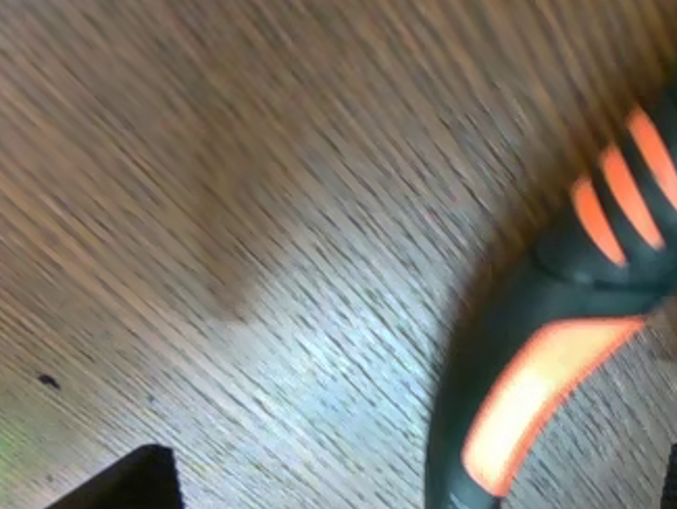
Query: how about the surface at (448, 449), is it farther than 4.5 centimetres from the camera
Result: Yes.
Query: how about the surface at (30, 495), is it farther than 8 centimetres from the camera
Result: Yes.
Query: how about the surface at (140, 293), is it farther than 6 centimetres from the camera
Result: Yes.
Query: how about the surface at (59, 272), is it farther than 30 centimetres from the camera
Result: No.
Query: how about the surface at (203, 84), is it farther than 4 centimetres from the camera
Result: Yes.
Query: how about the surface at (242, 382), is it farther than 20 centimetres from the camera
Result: No.
